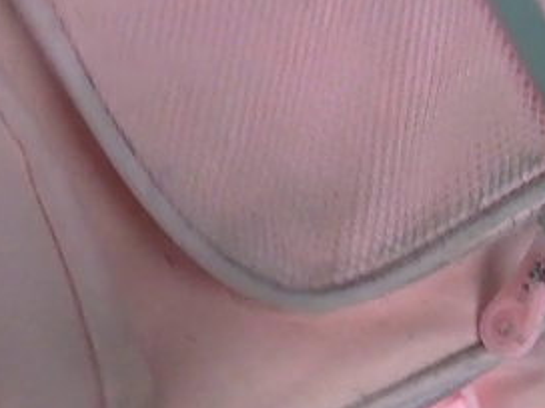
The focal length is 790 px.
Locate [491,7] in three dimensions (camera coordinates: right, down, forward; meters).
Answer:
(0.048, -0.043, 0.169)

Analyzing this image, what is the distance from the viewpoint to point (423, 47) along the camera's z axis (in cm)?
16.7

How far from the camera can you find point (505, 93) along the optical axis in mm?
166

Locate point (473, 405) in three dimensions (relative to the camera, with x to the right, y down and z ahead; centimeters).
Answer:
(4.8, 4.8, 18.4)

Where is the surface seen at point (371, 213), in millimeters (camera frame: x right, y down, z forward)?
(21, 2, 162)

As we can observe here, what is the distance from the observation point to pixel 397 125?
0.165 m

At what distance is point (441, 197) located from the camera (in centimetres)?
16.3

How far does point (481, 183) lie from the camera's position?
164 millimetres

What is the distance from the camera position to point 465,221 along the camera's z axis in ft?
0.533

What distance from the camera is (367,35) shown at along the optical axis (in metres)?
0.167

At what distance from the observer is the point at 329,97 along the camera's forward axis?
165mm

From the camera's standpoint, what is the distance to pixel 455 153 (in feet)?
0.539
